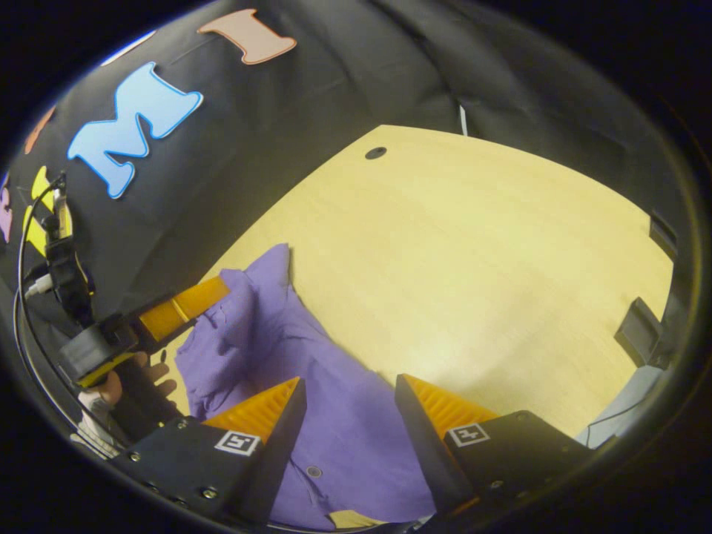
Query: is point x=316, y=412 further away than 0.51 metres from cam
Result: No
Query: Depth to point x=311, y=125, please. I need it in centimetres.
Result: 50.9
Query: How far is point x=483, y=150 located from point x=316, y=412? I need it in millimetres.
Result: 532
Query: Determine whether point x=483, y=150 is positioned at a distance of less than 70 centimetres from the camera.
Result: Yes
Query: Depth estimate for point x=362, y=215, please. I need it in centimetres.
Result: 39.5
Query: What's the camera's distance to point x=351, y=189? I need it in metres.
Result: 0.459
